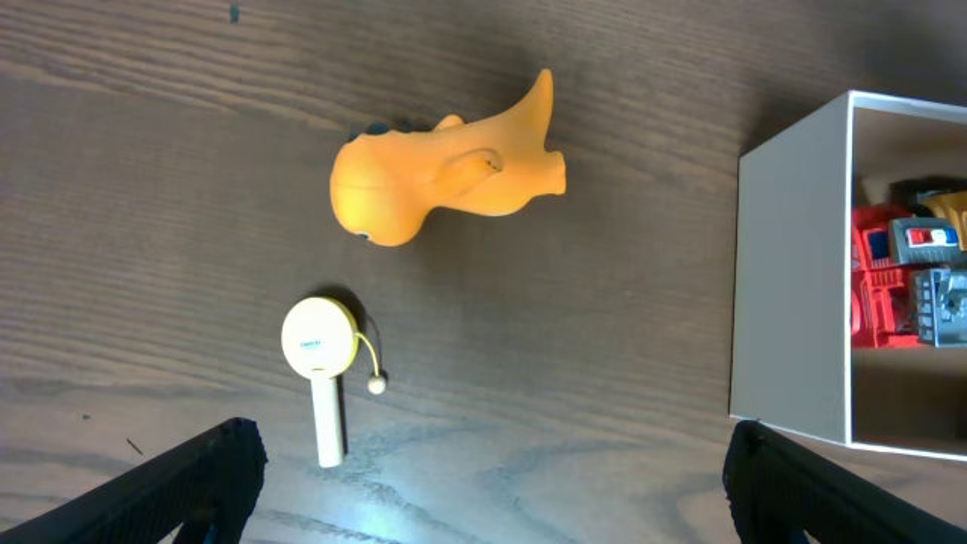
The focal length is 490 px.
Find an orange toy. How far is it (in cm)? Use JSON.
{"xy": [478, 166], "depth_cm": 26.1}
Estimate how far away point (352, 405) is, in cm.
31.2
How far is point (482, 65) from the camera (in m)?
0.352
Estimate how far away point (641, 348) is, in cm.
33.3
